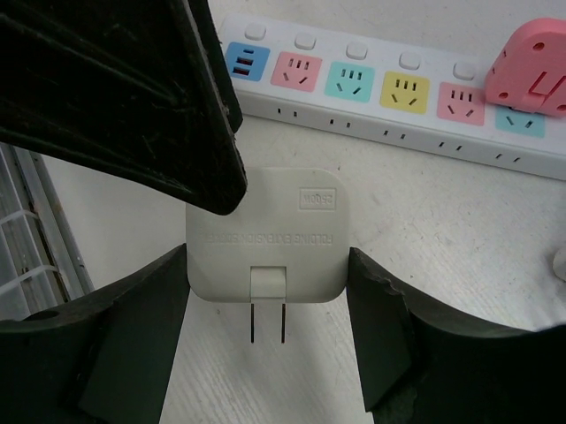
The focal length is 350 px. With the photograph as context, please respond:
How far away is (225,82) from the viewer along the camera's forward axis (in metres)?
0.169

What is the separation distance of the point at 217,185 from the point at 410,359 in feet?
0.222

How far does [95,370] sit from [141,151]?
0.177 feet

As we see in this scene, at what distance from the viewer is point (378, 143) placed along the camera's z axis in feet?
0.914

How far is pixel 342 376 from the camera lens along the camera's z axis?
221 mm

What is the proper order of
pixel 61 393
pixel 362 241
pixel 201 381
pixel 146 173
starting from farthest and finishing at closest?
pixel 362 241 → pixel 201 381 → pixel 146 173 → pixel 61 393

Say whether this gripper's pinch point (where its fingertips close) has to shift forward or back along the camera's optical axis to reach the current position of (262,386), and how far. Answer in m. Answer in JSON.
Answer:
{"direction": "forward", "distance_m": 0.071}

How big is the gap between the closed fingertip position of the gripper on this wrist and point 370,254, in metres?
0.121

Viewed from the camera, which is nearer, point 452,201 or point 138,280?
point 138,280

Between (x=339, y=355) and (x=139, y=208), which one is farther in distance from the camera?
(x=139, y=208)

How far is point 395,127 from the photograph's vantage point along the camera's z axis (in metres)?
0.254

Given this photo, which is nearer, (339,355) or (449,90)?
(339,355)

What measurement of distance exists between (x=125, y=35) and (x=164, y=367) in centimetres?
9.5

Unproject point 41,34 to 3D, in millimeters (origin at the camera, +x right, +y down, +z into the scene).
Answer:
(-50, -38, 71)

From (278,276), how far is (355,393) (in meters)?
0.129

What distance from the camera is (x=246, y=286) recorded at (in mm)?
137

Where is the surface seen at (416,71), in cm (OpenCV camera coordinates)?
(10.2, -11.3, 26.5)

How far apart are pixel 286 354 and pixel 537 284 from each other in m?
0.180

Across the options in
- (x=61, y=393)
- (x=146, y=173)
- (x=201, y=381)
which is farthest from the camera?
(x=201, y=381)

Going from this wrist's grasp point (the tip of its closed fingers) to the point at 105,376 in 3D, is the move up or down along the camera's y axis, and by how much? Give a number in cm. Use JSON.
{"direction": "down", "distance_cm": 1.8}

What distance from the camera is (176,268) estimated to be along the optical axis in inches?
4.87

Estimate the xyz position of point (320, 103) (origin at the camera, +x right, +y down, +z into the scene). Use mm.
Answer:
(28, -85, 258)

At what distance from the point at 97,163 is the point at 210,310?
0.551 feet

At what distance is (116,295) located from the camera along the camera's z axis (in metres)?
0.090

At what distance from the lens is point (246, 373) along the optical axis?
223mm

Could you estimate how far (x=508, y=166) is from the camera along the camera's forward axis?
26.1 centimetres

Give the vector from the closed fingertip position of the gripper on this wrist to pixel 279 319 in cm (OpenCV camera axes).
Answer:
(0.4, 5.3, 8.5)
